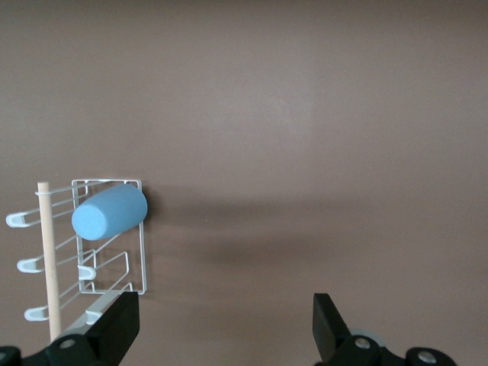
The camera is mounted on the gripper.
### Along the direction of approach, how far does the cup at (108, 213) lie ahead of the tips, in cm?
26.4 cm

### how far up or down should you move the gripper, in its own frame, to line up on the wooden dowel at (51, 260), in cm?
down 6.3 cm

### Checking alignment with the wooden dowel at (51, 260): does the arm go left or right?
left

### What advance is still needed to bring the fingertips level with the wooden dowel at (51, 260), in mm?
241 mm

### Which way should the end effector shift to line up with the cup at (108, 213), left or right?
left

